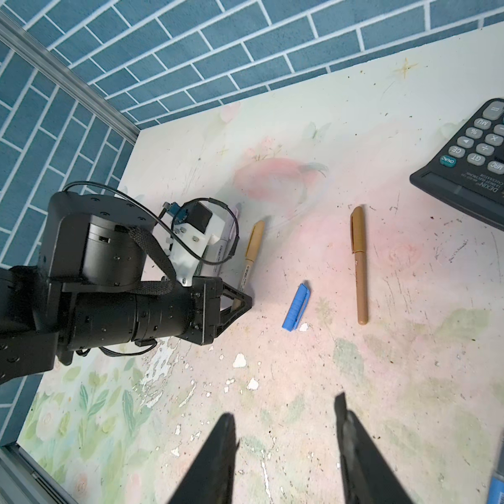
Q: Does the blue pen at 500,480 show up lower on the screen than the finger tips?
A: yes
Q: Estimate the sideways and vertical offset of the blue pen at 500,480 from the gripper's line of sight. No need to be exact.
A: right by 18 centimetres; down by 16 centimetres
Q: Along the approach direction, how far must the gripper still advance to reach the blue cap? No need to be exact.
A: 24 centimetres
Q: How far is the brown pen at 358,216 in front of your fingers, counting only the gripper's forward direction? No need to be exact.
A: 28 centimetres
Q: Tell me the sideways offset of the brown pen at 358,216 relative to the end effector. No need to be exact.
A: right by 10 centimetres
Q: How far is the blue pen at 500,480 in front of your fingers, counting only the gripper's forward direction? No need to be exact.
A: 7 centimetres
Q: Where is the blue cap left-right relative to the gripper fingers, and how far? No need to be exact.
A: right by 3 centimetres
